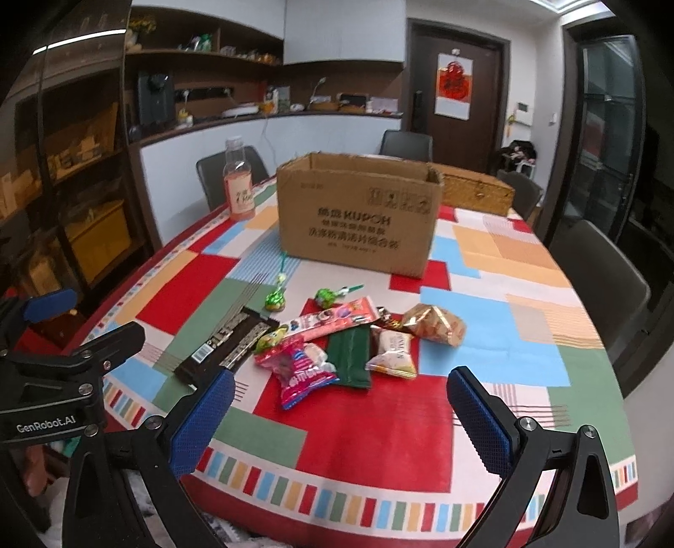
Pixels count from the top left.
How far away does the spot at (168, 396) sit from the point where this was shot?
Around 22 centimetres.
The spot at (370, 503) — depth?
The camera is 15 centimetres from the spot at (370, 503).
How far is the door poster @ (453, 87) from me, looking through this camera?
Roughly 170 centimetres.
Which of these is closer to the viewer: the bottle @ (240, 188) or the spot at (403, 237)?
The spot at (403, 237) is the nearer one.
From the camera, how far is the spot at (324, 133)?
The camera is 190 centimetres from the spot at (324, 133).
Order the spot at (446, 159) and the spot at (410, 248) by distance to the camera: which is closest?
The spot at (410, 248).
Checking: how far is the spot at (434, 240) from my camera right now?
It's roughly 49 centimetres from the lens.
